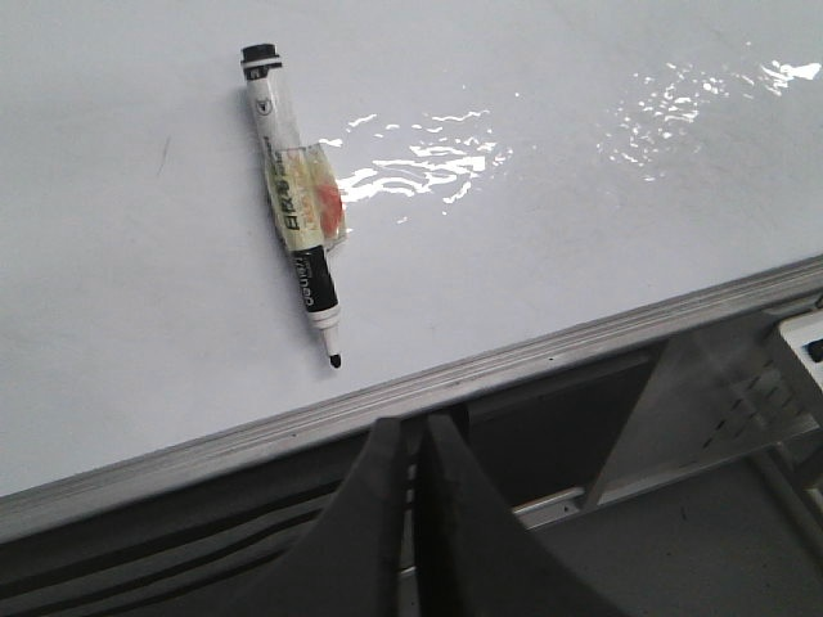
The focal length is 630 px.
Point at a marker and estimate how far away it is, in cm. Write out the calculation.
Pixel: (289, 189)
Edges: (259, 45), (327, 351)
Size in pixels = √((327 - 259)² + (351 - 45)²) = 313 px
Actual size ≈ 12.7 cm
Distance = focal length · actual size / size in pixels = 630 · 12.7 / 313 = 25.6 cm
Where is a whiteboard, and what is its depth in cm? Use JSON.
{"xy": [556, 166], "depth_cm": 30.5}
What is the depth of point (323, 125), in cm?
27.7
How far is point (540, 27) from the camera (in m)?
0.292
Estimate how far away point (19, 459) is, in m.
0.273
